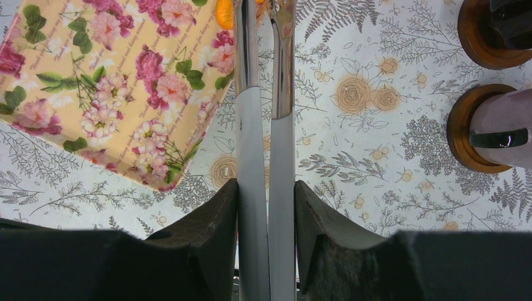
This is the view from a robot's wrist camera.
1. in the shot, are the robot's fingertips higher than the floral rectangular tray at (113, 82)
No.
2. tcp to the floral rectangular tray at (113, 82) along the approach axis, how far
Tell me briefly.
6.3 in from the fingertips.
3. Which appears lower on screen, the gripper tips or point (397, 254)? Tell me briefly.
Point (397, 254) is lower in the 2D image.
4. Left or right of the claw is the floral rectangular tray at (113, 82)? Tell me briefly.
Left for the floral rectangular tray at (113, 82).
